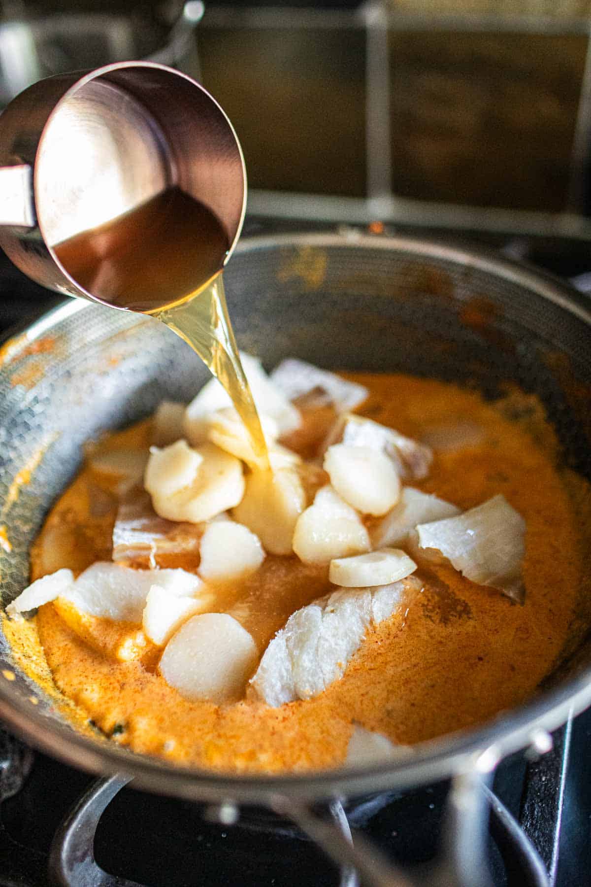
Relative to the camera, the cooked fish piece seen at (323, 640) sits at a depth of 345 mm.
